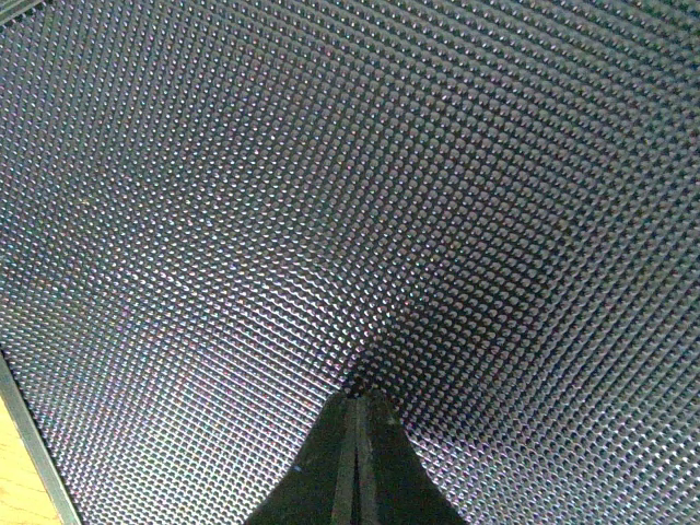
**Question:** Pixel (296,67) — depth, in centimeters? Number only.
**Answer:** 8.5

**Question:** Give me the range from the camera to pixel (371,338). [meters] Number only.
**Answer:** 0.097

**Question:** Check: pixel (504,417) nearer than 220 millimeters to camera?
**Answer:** Yes

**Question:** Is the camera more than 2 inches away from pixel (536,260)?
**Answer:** Yes

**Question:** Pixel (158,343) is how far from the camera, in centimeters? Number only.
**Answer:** 10.9

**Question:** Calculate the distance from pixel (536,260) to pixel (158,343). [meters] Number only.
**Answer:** 0.092

